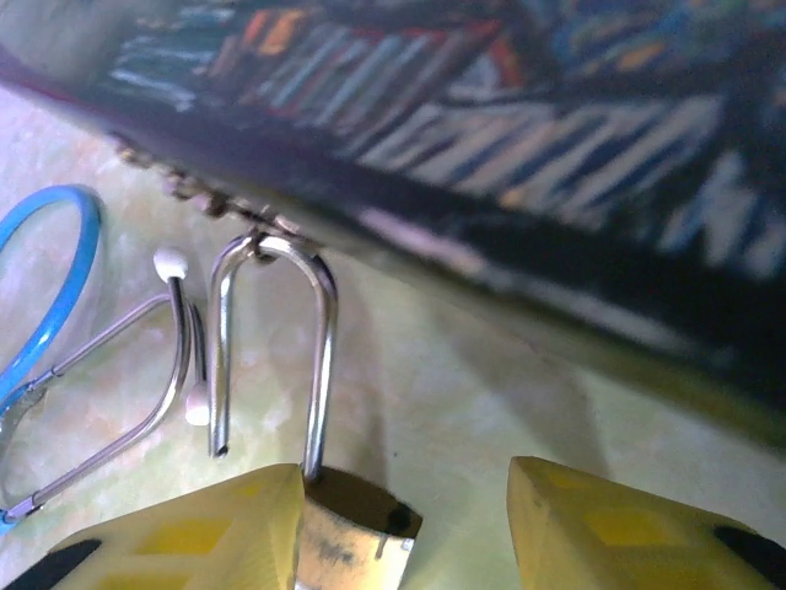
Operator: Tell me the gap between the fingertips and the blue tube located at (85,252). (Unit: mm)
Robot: 214 millimetres from the fingertips.
